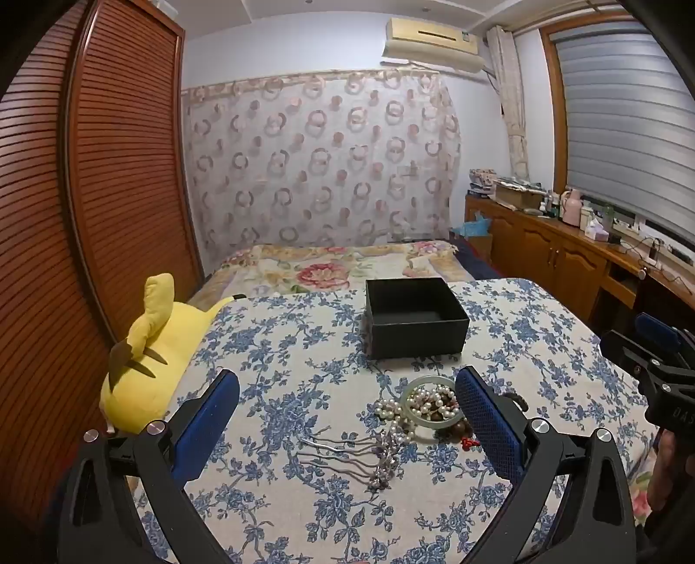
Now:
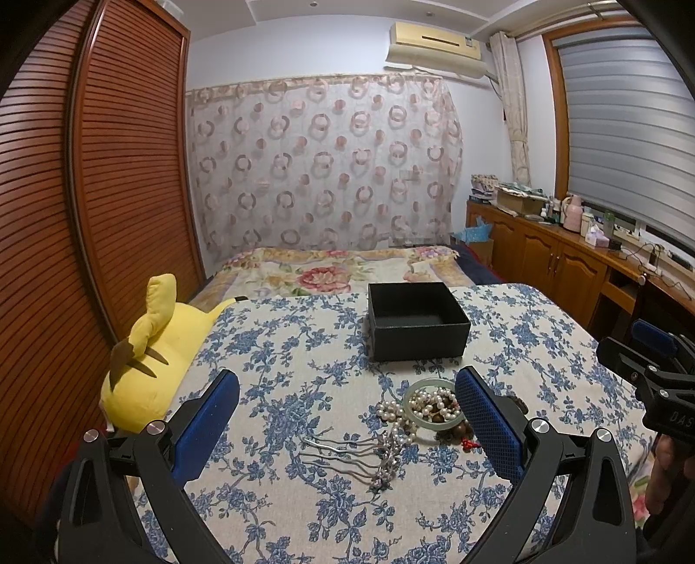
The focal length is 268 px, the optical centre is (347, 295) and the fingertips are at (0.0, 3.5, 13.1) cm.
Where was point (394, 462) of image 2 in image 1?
[392, 461]
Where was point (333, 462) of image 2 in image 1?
[331, 462]
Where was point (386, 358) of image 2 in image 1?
[384, 355]
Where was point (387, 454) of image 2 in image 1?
[385, 453]
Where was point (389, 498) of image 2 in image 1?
[388, 497]
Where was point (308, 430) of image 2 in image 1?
[305, 429]
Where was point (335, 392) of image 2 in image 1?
[333, 390]
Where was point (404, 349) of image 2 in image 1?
[402, 346]
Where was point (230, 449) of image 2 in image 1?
[228, 449]
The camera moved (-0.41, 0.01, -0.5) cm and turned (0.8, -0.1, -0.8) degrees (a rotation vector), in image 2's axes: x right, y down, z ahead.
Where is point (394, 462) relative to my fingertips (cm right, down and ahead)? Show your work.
Match in image 1: (392, 461)
Lens distortion: too large to triangulate
Depth ≈ 20.6 cm
Right of the camera ≈ 4.2 cm
Down from the camera ≈ 15.1 cm
From the fingertips = (right, down, depth) - fingertips = (4.2, 15.1, 20.6) - (0.0, 3.5, 13.1) = (4.2, 11.6, 7.5) cm
If I closed now, would that point be between the fingertips? no
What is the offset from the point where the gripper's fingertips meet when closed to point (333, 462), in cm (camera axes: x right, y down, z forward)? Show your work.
Match in image 1: (331, 462)
Lens distortion: too large to triangulate
Depth ≈ 22.1 cm
Right of the camera ≈ -1.4 cm
Down from the camera ≈ 16.1 cm
From the fingertips = (right, down, depth) - fingertips = (-1.4, 16.1, 22.1) - (0.0, 3.5, 13.1) = (-1.4, 12.6, 9.0) cm
If I closed now, would that point be between the fingertips? no
